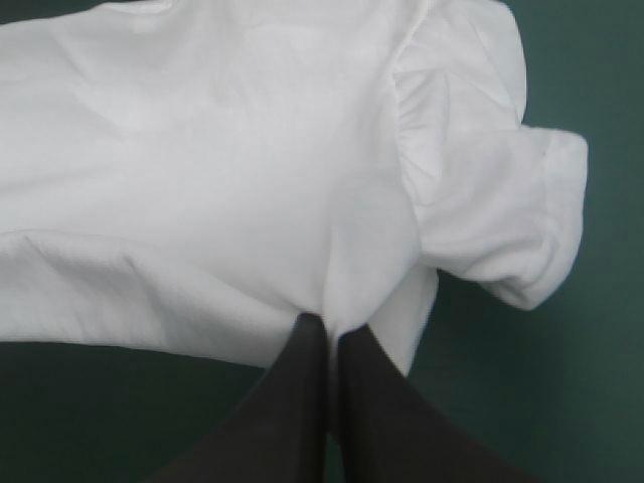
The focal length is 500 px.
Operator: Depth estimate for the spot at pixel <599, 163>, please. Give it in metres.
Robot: Maybe 0.250 m.
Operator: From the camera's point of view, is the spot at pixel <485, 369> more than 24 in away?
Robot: no
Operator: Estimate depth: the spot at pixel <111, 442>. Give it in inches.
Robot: It's about 12.8 in away.
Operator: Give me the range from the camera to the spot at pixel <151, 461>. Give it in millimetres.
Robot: Maybe 313 mm.
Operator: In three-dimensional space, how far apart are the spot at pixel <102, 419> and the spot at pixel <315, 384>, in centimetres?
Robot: Somewhere around 29.5 cm.
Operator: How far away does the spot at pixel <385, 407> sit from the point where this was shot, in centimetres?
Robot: Looks like 7.8 cm.
